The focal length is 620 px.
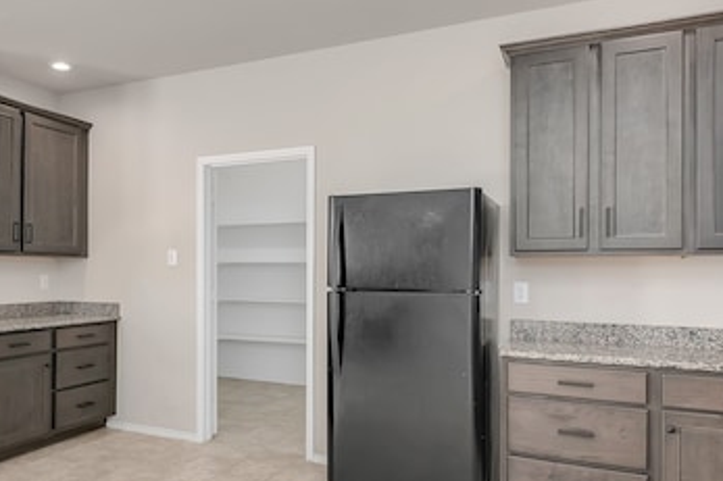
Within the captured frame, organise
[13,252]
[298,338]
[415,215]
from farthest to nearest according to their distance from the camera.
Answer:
[298,338], [13,252], [415,215]

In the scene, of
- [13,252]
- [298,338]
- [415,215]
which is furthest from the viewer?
[298,338]

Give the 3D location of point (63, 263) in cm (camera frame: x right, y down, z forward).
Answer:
(-241, 18, 465)

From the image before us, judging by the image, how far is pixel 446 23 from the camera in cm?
374

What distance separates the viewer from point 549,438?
9.95 feet

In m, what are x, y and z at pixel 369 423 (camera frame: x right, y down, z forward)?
(0.02, 0.92, 3.14)

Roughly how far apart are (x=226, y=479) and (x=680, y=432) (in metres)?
2.31

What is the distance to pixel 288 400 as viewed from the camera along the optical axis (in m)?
5.80

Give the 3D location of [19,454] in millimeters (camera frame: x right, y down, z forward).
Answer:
(-2264, 1431, 3737)

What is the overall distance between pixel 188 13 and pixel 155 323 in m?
2.26

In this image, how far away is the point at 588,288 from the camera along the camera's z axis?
11.4 feet

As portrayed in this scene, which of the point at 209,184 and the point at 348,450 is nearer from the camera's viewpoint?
the point at 348,450

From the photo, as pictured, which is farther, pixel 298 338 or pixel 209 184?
pixel 298 338

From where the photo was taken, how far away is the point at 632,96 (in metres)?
3.17

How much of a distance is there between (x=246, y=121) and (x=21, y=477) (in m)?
2.70

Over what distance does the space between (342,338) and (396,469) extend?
69 centimetres

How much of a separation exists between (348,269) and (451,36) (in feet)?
5.10

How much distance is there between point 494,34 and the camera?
3.68 meters

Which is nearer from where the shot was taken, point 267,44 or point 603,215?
point 603,215

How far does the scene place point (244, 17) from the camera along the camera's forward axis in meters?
3.45

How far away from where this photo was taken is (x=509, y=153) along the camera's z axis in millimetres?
3498

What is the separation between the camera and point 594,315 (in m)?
3.45

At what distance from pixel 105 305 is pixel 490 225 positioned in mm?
2961
